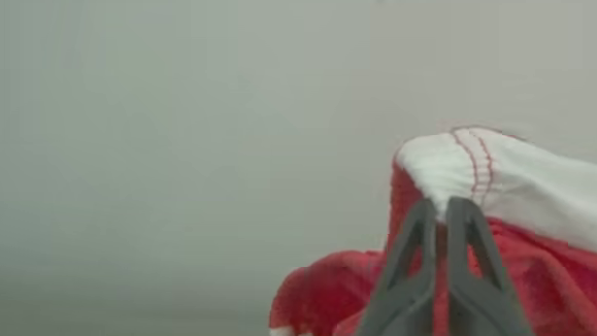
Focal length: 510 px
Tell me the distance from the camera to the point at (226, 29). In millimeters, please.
413 mm.
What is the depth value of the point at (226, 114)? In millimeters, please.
444 mm.
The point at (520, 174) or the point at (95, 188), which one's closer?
The point at (520, 174).
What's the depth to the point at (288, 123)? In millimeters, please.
449 mm.
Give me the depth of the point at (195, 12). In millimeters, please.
407 mm.
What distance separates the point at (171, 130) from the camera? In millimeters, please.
449 mm.
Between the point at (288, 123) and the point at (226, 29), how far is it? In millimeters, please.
90 mm.
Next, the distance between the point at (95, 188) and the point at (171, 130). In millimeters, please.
82 mm.
